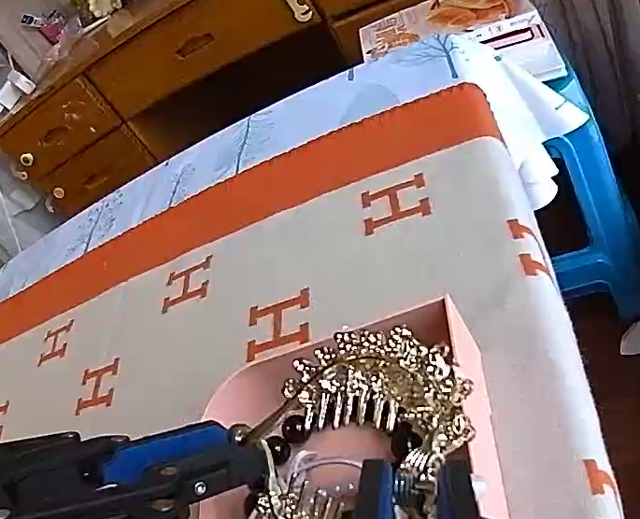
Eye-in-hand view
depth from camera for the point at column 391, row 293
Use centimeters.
32.4 cm

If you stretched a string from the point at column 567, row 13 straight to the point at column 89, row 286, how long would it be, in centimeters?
89.0 cm

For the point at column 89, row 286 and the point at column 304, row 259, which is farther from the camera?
the point at column 89, row 286

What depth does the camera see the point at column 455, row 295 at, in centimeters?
29.9 cm

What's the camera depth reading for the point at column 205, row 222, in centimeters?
48.4 cm

